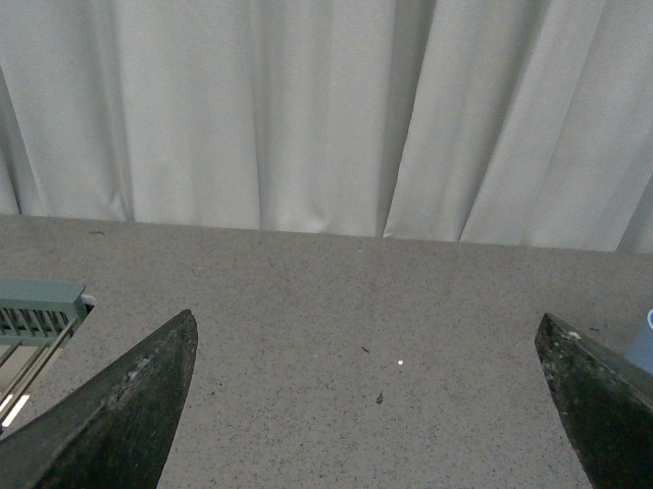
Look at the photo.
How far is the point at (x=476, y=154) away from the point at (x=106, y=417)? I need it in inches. 23.7 inches
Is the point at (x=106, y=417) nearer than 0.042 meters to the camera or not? no
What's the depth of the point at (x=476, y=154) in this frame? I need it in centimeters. 58.6 centimeters
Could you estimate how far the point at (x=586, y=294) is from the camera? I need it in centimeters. 56.7 centimeters
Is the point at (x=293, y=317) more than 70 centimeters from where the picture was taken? no
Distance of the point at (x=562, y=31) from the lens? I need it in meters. 0.481 meters
